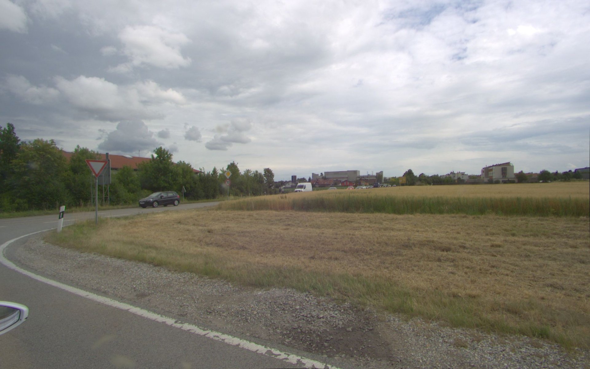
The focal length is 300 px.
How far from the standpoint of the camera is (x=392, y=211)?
1752 cm

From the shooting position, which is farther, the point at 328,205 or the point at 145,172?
the point at 145,172

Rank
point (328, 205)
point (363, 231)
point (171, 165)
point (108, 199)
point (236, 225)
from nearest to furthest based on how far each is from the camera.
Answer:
point (363, 231)
point (236, 225)
point (328, 205)
point (108, 199)
point (171, 165)

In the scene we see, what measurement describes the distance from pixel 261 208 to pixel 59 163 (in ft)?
88.9

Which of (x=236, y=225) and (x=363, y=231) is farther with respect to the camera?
(x=236, y=225)

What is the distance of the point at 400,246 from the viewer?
26.6 ft

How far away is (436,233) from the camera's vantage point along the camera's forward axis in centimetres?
1060

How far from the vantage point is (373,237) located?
30.6 feet

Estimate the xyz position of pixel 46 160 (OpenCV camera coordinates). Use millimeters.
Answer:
(-26750, -3048, 32412)

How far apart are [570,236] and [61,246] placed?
15108mm

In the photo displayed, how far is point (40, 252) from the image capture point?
25.2 ft

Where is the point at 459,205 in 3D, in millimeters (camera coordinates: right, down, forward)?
(9085, 810, 16737)

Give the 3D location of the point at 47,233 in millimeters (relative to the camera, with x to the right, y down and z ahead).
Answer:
(-9002, 1501, 10942)

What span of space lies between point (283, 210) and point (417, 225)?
9.15 m

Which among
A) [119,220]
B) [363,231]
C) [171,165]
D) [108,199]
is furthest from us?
[171,165]

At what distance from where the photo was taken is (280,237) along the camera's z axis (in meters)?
9.81

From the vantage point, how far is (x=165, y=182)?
1812 inches

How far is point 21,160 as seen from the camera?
3064 cm

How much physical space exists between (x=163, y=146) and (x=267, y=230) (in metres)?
40.1

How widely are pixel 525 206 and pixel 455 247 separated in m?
10.4

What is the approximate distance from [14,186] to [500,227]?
4216cm

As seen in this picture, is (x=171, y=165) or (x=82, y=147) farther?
(x=171, y=165)

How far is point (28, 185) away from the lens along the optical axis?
1319 inches
